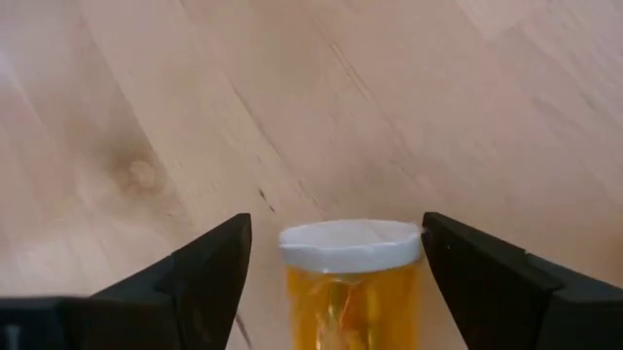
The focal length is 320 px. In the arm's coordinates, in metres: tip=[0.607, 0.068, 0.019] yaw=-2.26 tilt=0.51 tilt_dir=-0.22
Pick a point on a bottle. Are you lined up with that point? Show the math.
Bottle: pixel (351, 277)
Going straight down, the gripper lands at: (341, 228)
Gap right in the image ~ 0.005 m
Gap up in the image ~ -0.013 m
Image right, in the arm's axes = (cos(yaw), sin(yaw)) = (cos(-2.26), sin(-2.26)) = (-0.636, -0.772)
Image up, in the arm's axes = (-sin(yaw), cos(yaw)) = (0.772, -0.636)
Move = gap right * image right + gap up * image up = 0.005 * (-0.636, -0.772) + (-0.013) * (0.772, -0.636) = (-0.013, 0.004) m
New position = tip + move = (0.607, 0.068) + (-0.013, 0.004) = (0.594, 0.072) m
Distance to move = sqrt((-0.013)**2 + 0.004**2) = 0.014 m
Lined up (within 0.02 m)? 0.014 < 0.02, so yes
